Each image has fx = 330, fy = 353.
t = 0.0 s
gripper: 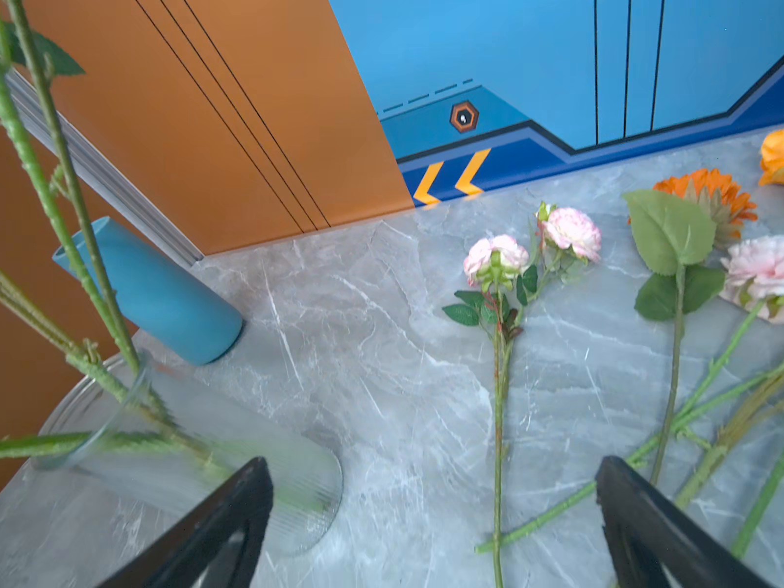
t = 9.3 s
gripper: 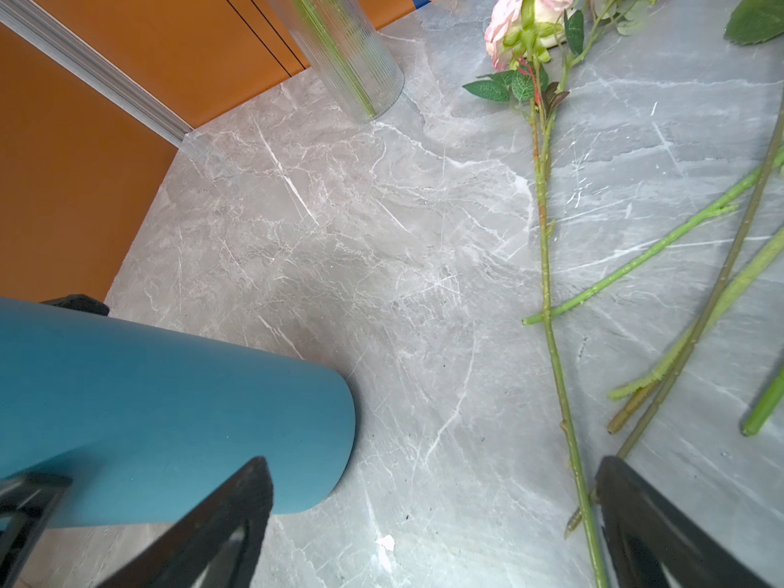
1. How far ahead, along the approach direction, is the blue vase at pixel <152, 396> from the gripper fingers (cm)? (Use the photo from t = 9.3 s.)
5.0
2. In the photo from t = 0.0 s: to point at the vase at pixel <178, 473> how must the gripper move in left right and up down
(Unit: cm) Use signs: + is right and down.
(-15.5, 10.1)
